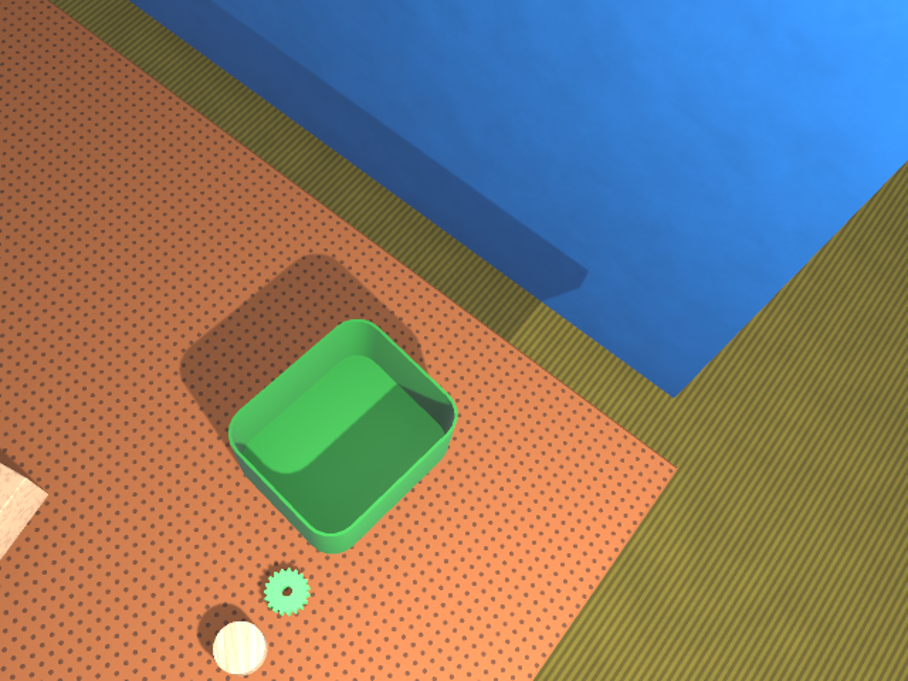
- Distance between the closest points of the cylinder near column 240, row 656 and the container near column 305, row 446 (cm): 6.6
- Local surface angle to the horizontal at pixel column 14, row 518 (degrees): 90
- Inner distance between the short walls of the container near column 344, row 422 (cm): 12.8
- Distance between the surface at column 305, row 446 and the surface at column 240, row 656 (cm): 15.4
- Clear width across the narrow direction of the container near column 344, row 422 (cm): 10.7
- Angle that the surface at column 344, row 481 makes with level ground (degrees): 0
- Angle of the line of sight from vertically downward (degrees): 23
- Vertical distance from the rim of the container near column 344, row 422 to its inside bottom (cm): 6.5
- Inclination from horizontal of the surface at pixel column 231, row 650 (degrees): 0
